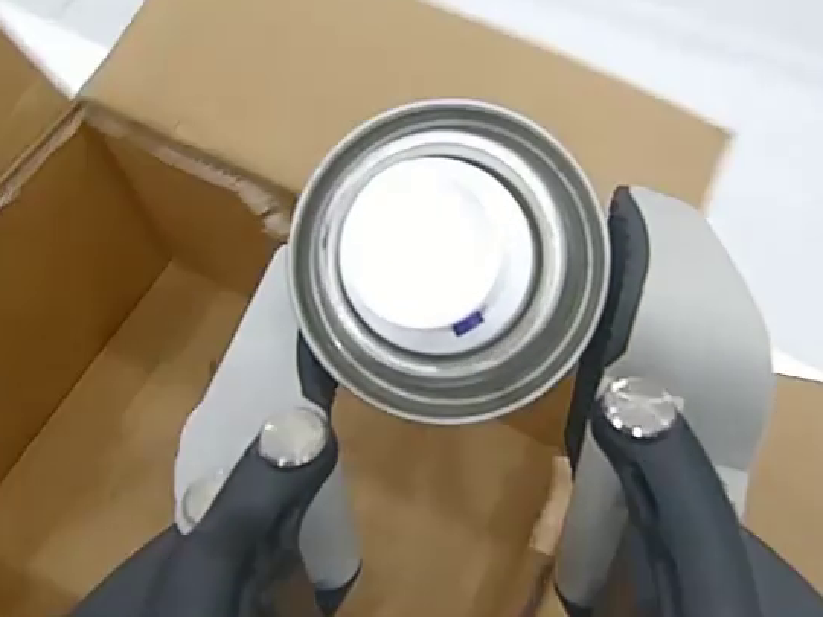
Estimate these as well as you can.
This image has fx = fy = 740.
Give me the width of the white cap, please. Report lengths in mm. Format: JSON
Answer: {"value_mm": 27}
distance camera the white cap
Report lengths in mm. Format: JSON
Answer: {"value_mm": 102}
